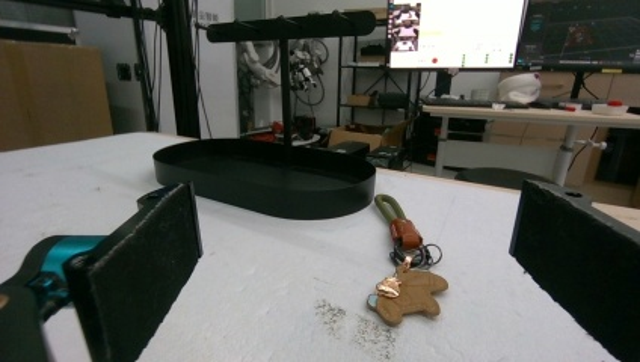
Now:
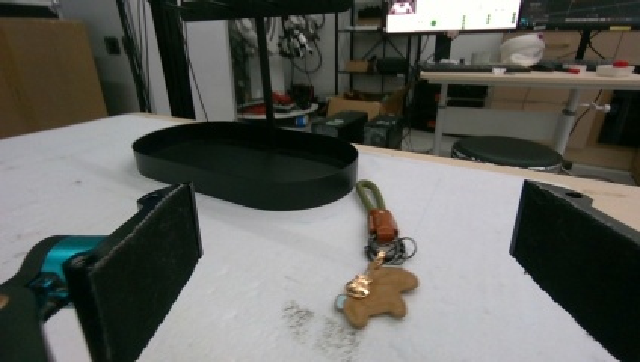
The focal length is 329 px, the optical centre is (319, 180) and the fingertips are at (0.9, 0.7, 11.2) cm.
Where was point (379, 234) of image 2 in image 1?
[404, 241]
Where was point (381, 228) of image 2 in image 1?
[405, 235]
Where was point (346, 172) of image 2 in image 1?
[364, 186]
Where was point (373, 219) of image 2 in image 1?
[396, 228]
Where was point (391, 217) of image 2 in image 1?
[413, 227]
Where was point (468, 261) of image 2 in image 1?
[493, 268]
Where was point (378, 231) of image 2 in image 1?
[402, 238]
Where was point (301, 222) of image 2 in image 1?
[323, 230]
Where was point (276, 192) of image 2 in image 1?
[299, 201]
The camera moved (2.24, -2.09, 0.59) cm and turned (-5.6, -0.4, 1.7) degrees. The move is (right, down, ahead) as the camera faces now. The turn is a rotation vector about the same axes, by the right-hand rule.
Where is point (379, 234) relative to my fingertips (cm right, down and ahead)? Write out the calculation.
Same point in image 1: (404, 241)
Lens distortion: small
With the camera's turn undone = (404, 241) rotated by (5.6, 0.4, -1.7) degrees = (407, 206)
Disparity in x = 407 - 379 = 28 px
Pixels from centre = 407 - 319 = 88 px
Depth = (focal length · move right - pixels from centre · move ahead) / disparity = (329 · 2.24 - 88 · 0.59) / 28 = (736.96 - 51.92) / 28 = 685.04 / 28 = 24.5 cm
Right of the camera = (x - centre x) · depth / focal length = (379 - 319) · 24.5 / 329 = 4.5 cm
Down from the camera = (y - centre y) · depth / focal length = (234 - 180) · 24.5 / 329 = 4.0 cm
Offset = (right, down, depth) - fingertips = (4.5, 4.0, 24.5) - (0.9, 0.7, 11.2) = (3.6, 3.3, 13.3) cm
Between the fingers? no
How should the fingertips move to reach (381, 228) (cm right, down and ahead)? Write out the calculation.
Same point in image 1: (405, 235)
Lens distortion: small
With the camera's turn undone = (405, 235) rotated by (5.6, 0.4, -1.7) degrees = (408, 200)
Disparity in y = 200 - 228 = -28 px
Pixels from centre = 200 - 180 = 20 px
Depth = (focal length · move down - pixels from centre · move ahead) / disparity = (329 · (-2.09) - 20 · 0.59) / (-28) = (-687.61 - 11.8) / (-28) = -699.41 / (-28) = 25.0 cm
Right of the camera = (x - centre x) · depth / focal length = (381 - 319) · 25.0 / 329 = 4.7 cm
Down from the camera = (y - centre y) · depth / focal length = (228 - 180) · 25.0 / 329 = 3.6 cm
Offset = (right, down, depth) - fingertips = (4.7, 3.6, 25.0) - (0.9, 0.7, 11.2) = (3.8, 2.9, 13.8) cm
Between the fingers? no
